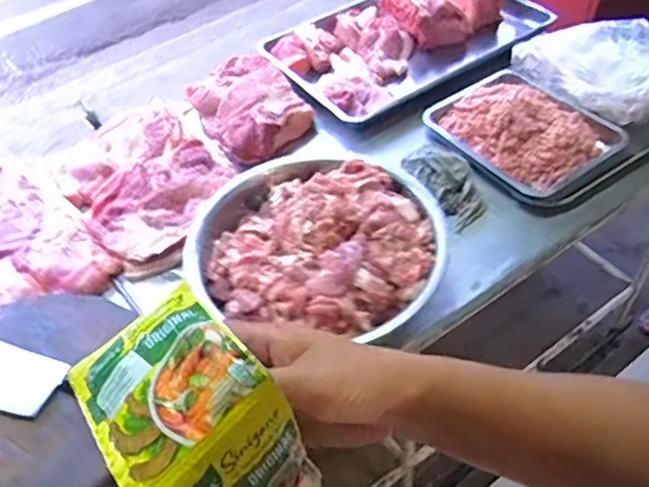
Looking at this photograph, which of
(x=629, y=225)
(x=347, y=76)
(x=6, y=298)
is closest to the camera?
(x=6, y=298)

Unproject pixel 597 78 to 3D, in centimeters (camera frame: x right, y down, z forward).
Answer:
(50.9, -30.8, 115.0)

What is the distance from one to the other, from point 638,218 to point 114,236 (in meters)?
1.638

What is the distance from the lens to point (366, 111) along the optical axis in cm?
124.1

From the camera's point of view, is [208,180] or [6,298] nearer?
[6,298]

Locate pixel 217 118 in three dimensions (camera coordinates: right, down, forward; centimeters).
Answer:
(-21.4, -24.8, 122.0)

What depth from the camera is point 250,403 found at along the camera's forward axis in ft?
1.019

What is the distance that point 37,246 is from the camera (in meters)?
1.033

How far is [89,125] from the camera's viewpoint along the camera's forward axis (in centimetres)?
258.5

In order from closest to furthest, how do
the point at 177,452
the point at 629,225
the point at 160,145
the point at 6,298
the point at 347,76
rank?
1. the point at 177,452
2. the point at 6,298
3. the point at 160,145
4. the point at 347,76
5. the point at 629,225

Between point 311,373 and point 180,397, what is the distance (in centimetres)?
7.0

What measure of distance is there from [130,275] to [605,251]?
1.469m

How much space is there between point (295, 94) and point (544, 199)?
0.537 metres

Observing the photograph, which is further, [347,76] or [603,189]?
[347,76]

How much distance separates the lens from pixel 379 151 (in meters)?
1.284

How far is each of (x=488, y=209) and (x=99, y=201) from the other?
2.235ft

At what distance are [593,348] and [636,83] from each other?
0.838 m

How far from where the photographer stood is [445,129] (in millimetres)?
1152

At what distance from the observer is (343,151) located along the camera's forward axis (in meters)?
1.267

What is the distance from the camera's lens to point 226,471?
0.308 m

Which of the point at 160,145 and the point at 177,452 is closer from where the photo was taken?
the point at 177,452

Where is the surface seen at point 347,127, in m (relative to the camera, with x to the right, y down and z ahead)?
(0.047, -0.239, 1.266)

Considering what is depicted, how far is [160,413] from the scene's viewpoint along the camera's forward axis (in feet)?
1.020
